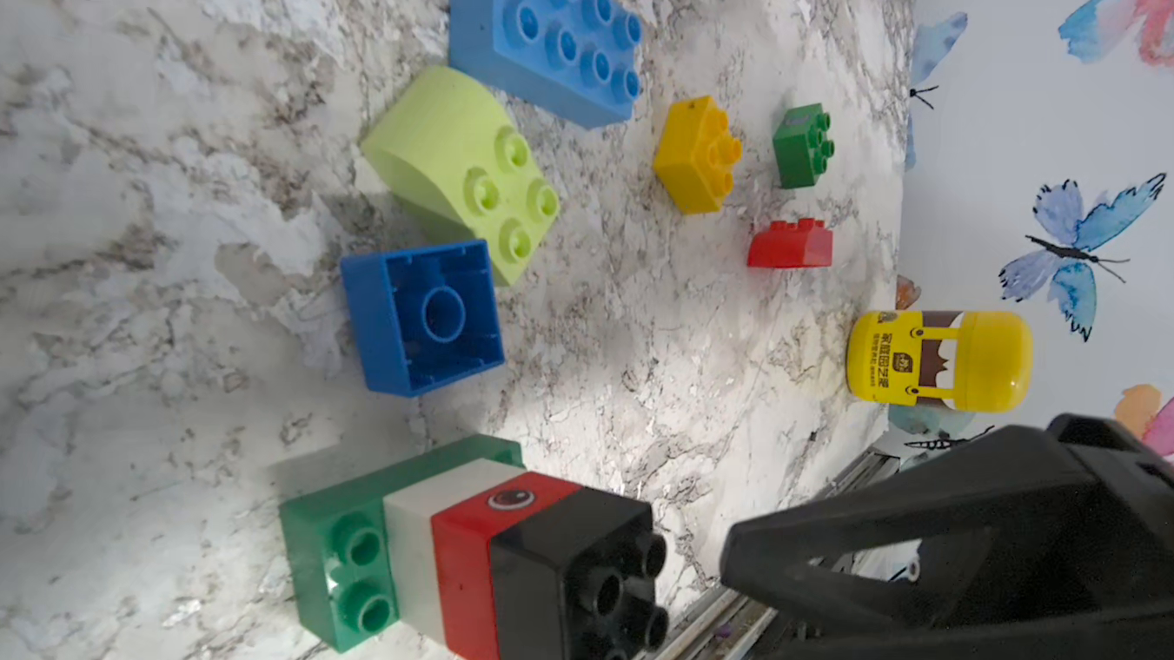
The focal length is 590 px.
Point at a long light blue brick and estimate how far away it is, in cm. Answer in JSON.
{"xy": [543, 22], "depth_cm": 16.5}
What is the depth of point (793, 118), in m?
0.35
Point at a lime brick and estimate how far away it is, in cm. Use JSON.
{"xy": [461, 165], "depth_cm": 15.4}
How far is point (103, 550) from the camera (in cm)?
11.7
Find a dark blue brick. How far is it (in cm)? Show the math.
Position in the image: (421, 314)
Edges: (354, 331), (496, 310)
Size in pixels = sqrt((496 - 354)**2 + (331 - 310)**2) = 144 px
Real size ~ 3.7 cm
Distance from the camera = focal length * real size / size in pixels = 590 * 3.7 / 144 = 15.2 cm
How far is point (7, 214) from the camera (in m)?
0.10
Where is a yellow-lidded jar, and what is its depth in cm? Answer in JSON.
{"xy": [938, 358], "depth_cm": 45.0}
